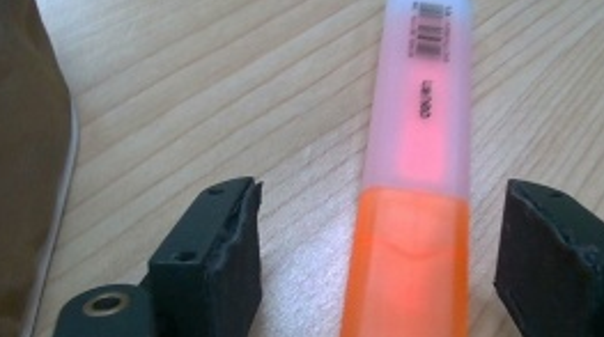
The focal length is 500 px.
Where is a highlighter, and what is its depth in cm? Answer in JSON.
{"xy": [405, 315], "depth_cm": 9.3}
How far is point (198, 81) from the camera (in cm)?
14.1
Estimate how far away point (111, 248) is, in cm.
11.4
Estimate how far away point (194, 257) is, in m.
0.073
